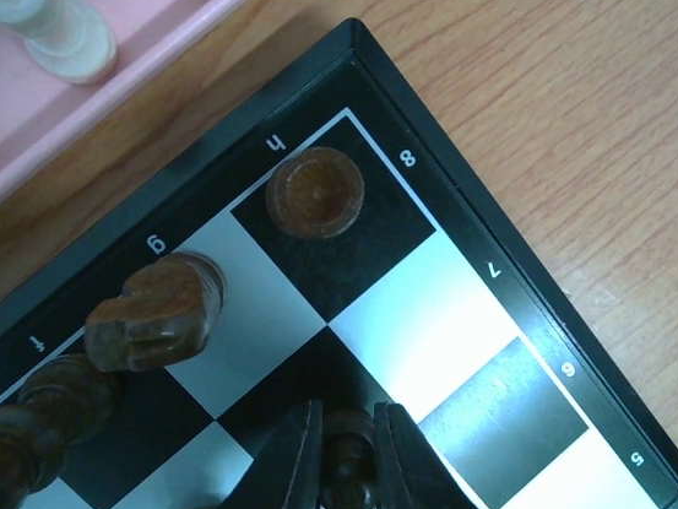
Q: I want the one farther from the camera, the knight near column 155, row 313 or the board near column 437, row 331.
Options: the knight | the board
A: the board
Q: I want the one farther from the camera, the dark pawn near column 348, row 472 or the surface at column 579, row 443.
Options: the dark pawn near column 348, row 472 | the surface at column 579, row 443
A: the surface at column 579, row 443
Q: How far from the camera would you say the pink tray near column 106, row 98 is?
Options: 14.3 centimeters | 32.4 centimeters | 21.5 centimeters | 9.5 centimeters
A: 9.5 centimeters
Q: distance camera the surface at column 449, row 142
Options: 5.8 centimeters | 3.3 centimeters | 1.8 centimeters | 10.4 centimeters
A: 10.4 centimeters
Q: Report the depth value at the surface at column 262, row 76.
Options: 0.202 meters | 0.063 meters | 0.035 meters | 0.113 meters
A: 0.113 meters
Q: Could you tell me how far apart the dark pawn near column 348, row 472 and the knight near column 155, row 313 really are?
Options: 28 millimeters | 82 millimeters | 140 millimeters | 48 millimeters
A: 48 millimeters
